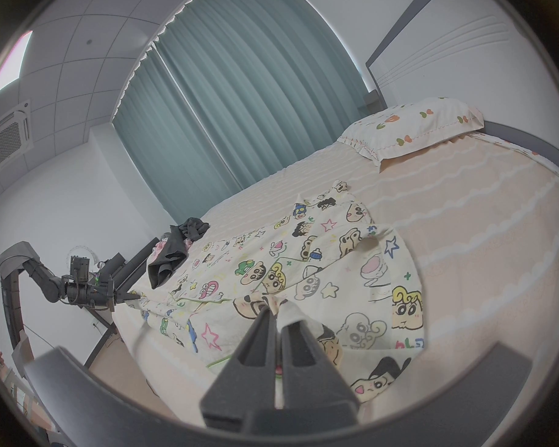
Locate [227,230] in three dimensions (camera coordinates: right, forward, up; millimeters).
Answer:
(-217, 642, -28)

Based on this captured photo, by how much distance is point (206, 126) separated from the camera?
153.7 cm

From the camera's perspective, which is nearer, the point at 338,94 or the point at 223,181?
the point at 338,94

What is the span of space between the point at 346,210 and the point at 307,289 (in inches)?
5.93

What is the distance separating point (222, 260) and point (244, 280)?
0.448 feet

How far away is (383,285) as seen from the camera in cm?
14.7

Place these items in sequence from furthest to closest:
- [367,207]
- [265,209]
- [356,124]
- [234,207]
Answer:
[234,207]
[356,124]
[265,209]
[367,207]

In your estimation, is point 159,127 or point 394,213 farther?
point 159,127

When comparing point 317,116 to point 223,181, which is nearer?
point 317,116

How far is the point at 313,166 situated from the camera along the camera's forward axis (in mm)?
782

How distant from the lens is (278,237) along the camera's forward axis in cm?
35.1

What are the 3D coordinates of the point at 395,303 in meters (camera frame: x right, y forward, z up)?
(0.111, 0.121, -0.076)

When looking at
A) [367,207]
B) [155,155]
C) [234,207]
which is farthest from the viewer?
[155,155]

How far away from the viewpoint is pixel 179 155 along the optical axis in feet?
5.889

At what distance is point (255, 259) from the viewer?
1.109 ft

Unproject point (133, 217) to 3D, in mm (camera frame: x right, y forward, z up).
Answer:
(-2383, 1977, 92)

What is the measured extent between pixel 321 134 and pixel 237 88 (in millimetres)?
978

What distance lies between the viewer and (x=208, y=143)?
5.389ft

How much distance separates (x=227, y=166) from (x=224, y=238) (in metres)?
1.458

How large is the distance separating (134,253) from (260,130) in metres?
2.601

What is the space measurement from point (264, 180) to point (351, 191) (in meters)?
1.083

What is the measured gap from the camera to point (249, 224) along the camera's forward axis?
0.553m

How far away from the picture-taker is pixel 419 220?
0.604 feet
